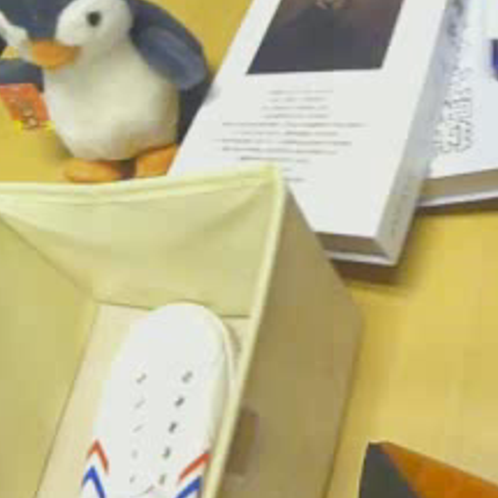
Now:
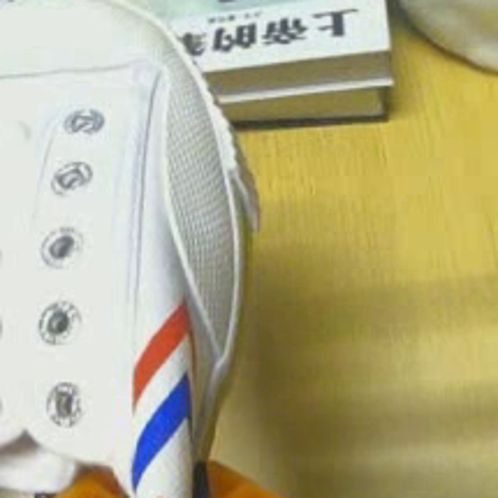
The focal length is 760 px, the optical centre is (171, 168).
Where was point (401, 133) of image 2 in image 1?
out of view
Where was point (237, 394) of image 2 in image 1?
out of view
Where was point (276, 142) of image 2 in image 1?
out of view
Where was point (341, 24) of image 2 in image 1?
out of view
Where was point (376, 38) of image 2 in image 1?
out of view
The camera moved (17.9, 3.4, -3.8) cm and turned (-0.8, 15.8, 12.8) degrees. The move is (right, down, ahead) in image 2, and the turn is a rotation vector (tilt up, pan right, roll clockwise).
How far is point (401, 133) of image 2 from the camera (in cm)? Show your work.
Match in image 1: out of view, so can't triangulate
Depth ≈ 43.3 cm
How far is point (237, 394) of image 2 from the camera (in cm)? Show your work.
Match in image 1: out of view, so can't triangulate
Depth ≈ 38.2 cm
